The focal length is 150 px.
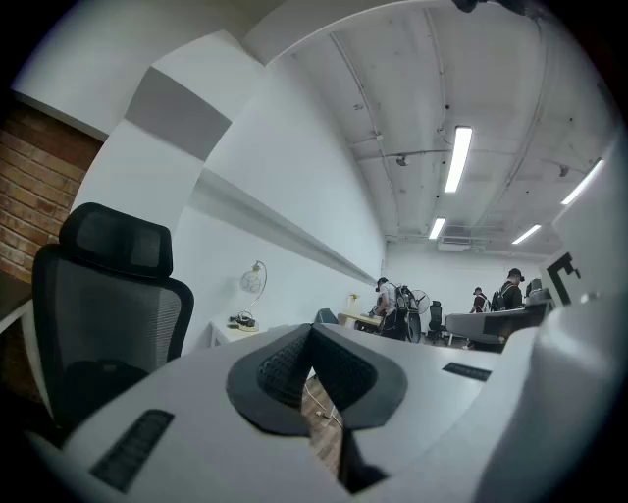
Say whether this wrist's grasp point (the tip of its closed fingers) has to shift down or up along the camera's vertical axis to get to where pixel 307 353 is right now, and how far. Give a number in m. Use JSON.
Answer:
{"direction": "down", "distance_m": 0.021}

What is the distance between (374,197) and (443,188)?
1564mm

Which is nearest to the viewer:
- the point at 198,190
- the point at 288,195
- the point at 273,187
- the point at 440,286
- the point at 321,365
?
the point at 321,365

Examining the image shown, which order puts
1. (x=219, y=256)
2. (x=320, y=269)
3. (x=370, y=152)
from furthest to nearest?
1. (x=370, y=152)
2. (x=320, y=269)
3. (x=219, y=256)

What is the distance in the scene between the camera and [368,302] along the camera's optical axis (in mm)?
3928

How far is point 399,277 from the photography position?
493.3 centimetres

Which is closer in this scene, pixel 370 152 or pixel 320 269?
pixel 320 269

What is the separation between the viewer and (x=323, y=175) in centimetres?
131.4

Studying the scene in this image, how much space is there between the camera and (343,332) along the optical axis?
9.2 centimetres

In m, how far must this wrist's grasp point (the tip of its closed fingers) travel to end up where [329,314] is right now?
1.846

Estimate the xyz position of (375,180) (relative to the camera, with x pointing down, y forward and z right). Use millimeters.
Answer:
(-1385, 2540, 1242)

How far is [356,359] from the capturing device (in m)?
0.065

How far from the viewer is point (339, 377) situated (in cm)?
7.4

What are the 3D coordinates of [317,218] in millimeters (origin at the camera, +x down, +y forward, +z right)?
(-294, 1256, 61)

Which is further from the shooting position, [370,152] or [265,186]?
[370,152]

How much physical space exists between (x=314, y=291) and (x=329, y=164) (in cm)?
135.2

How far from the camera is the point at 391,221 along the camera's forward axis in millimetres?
3954

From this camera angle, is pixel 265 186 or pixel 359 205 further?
pixel 359 205

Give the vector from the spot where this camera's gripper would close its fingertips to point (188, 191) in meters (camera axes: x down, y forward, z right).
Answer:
(-0.291, 0.344, -0.476)

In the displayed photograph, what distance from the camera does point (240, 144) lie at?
0.631m

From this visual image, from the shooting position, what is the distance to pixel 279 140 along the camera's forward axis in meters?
0.839

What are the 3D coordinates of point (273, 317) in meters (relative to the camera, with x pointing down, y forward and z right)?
(0.515, 1.097, -0.292)

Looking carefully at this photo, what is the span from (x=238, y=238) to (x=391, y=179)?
2.765 meters

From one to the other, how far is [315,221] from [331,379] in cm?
120.6

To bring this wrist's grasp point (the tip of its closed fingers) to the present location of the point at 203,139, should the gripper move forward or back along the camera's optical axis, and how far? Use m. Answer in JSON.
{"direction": "forward", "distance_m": 0.311}

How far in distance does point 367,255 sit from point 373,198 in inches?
53.56

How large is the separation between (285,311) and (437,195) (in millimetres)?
3885
